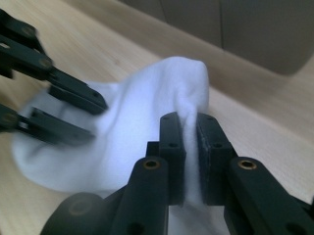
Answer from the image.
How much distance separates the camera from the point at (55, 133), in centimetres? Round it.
11 centimetres or so.
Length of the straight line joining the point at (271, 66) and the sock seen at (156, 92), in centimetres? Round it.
Roughly 8 centimetres in a straight line.
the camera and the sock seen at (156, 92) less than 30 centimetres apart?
Yes.
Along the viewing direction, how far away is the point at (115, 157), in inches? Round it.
It's 5 inches away.
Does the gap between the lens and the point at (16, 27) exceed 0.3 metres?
No.
